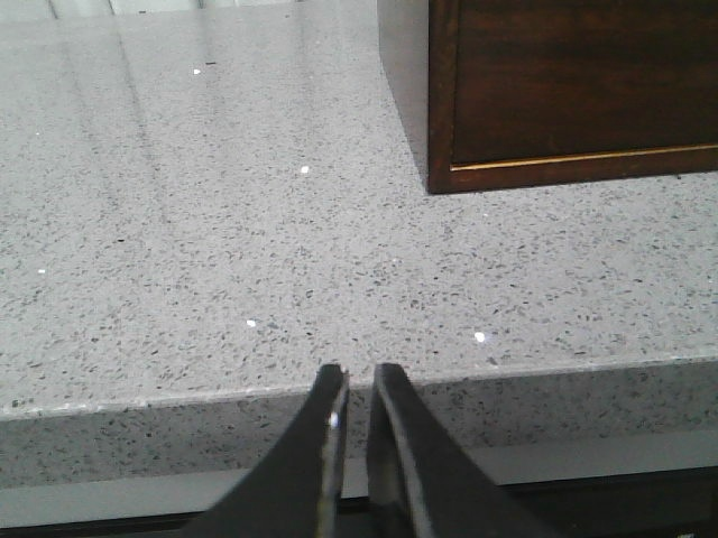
How long would a straight line from the dark wooden cabinet seen at column 560, row 90 to point column 697, row 333 be? [cm]
approx. 12.2 cm

From the camera's point of view, which is nearer: point column 697, row 333 or the dark wooden cabinet seen at column 560, row 90?
point column 697, row 333

Which one is farther, camera-wise: point column 456, row 205 or point column 539, row 414?
point column 456, row 205

Can you tell how far point column 141, row 341 is from the camera? [cm]
approx. 21.1 cm

At what distance from the camera does point column 527, row 327 appear? [cm]
approx. 20.3 cm

From where this photo was taken, how far away is point column 503, row 294? [cm]
approx. 21.9 cm

